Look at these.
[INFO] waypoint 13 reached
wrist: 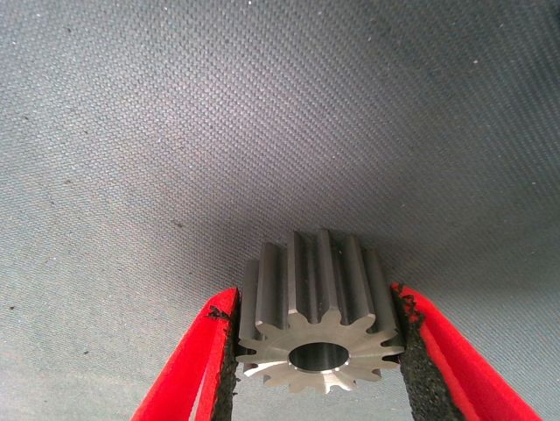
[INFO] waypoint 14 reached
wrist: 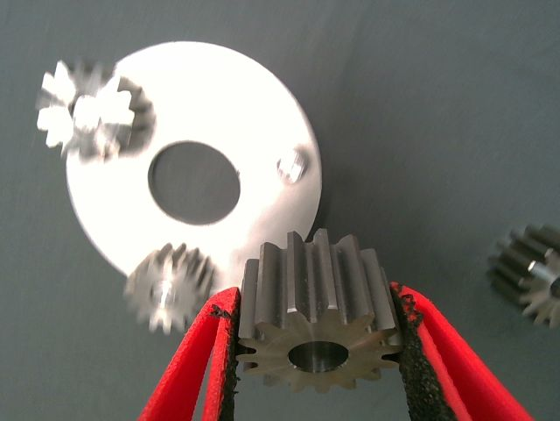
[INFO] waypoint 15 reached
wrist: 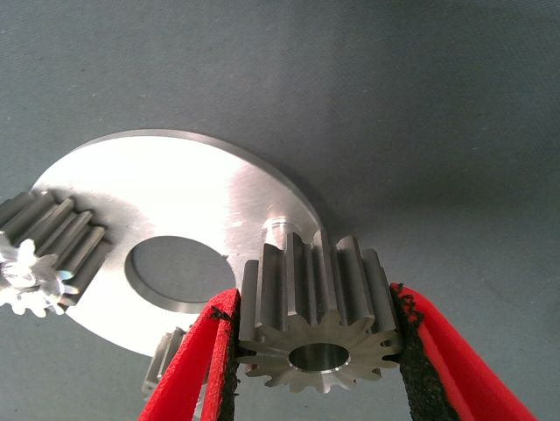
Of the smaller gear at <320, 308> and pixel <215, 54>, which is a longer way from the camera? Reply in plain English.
Out of the smaller gear at <320, 308> and pixel <215, 54>, the one further from the camera is pixel <215, 54>.
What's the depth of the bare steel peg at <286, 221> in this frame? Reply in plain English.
In camera coordinates, the bare steel peg at <286, 221> has a depth of 5.2 inches.
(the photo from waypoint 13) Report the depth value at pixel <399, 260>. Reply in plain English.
The range from the camera to pixel <399, 260> is 3.7 inches.
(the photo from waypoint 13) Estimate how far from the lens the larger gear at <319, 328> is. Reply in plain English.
From where the picture was taken, the larger gear at <319, 328> is about 2.9 inches away.
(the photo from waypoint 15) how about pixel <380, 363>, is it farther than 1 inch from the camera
Yes.
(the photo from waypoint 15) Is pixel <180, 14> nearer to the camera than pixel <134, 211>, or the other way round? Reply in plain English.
In the comparison between pixel <134, 211> and pixel <180, 14>, the closer to the camera is pixel <180, 14>.
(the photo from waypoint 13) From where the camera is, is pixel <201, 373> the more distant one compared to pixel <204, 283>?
No.
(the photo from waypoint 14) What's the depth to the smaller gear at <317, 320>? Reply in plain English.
The distance between the lens and the smaller gear at <317, 320> is 3.0 inches.
